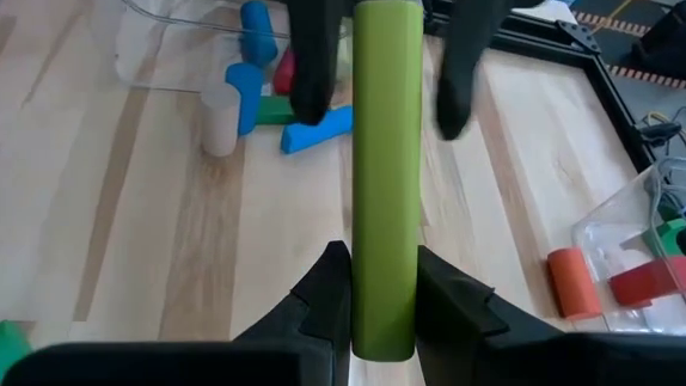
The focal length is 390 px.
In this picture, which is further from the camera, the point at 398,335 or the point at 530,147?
the point at 530,147

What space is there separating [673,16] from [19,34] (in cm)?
332.2

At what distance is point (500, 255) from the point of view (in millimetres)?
367

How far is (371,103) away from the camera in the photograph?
0.272 feet

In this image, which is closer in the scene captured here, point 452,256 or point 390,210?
point 390,210

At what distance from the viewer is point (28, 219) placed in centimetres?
26.8

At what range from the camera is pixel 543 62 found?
570 mm

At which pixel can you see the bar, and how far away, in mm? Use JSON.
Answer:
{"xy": [385, 133], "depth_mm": 83}

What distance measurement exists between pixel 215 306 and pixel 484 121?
360mm

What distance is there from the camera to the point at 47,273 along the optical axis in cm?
25.4

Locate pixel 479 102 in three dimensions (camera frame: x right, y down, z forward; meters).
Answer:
(0.169, -0.112, 0.479)

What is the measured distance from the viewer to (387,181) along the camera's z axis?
0.085 metres

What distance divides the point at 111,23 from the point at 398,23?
1.320 ft

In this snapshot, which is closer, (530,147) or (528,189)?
(528,189)

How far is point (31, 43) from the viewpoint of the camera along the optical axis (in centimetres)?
34.0

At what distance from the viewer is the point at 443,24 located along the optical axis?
512mm

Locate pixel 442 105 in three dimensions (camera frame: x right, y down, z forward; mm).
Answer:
(22, -19, 84)

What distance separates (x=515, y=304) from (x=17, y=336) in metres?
0.361
